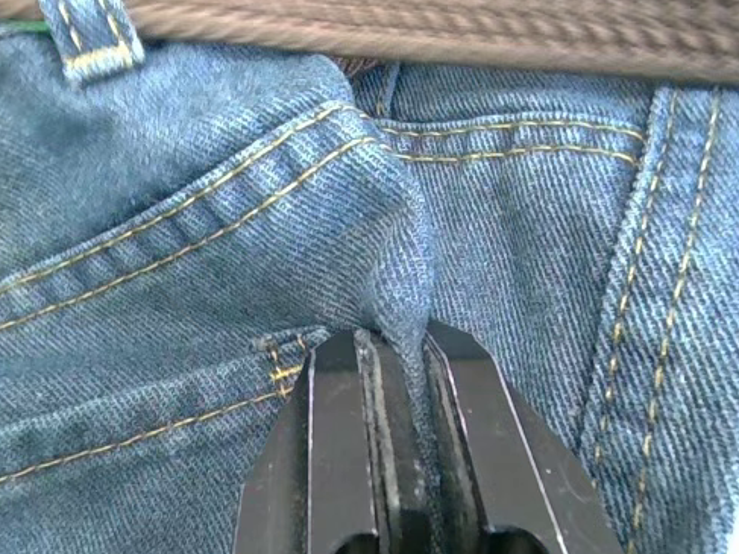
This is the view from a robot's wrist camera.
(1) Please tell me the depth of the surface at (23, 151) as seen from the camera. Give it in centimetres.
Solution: 11.0cm.
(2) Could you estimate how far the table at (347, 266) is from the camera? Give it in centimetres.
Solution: I can't tell, because I don't see any table.
